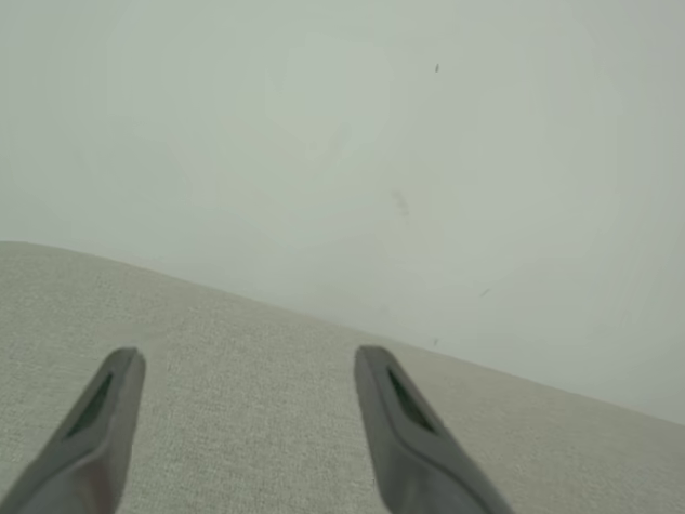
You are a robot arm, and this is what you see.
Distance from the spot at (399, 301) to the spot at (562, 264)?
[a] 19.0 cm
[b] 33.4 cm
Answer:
a
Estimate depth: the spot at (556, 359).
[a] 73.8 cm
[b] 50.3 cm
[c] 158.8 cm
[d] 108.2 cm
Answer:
a
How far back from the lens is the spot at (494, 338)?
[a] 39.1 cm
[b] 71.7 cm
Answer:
b
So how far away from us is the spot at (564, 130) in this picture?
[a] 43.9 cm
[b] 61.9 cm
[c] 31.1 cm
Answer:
b
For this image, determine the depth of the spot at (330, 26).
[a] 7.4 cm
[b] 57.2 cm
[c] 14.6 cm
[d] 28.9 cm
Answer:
b
